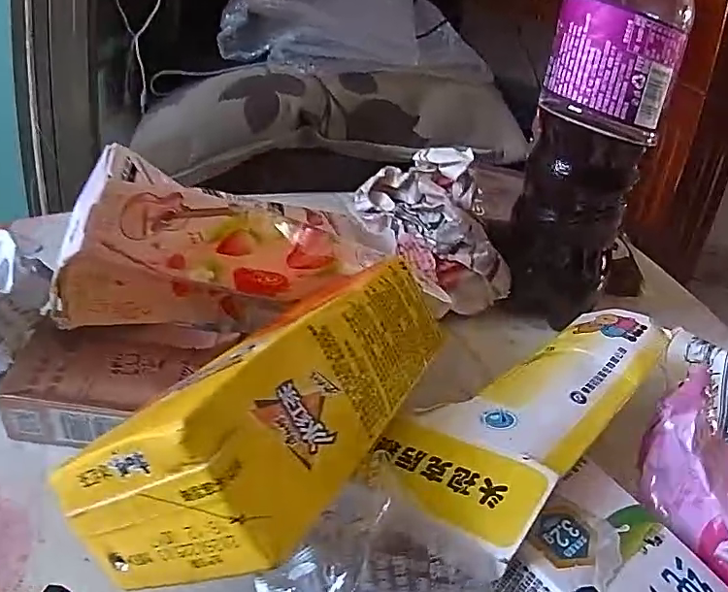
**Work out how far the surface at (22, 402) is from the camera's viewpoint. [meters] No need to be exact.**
About 0.18 meters

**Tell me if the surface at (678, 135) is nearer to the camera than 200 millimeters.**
No

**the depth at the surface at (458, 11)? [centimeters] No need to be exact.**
About 112 centimeters

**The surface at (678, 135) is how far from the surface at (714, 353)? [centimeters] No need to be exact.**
About 27 centimeters

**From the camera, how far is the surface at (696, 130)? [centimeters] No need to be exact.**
About 42 centimeters

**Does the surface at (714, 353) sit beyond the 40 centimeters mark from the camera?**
No

